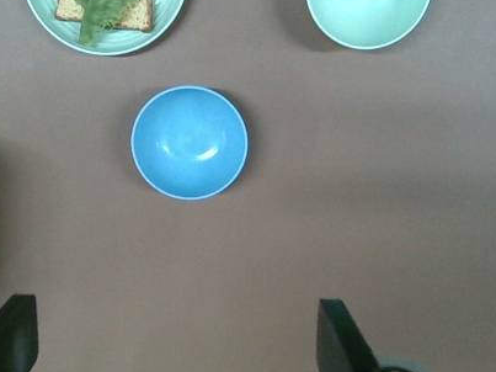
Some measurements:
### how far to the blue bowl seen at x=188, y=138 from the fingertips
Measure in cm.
44.1 centimetres.

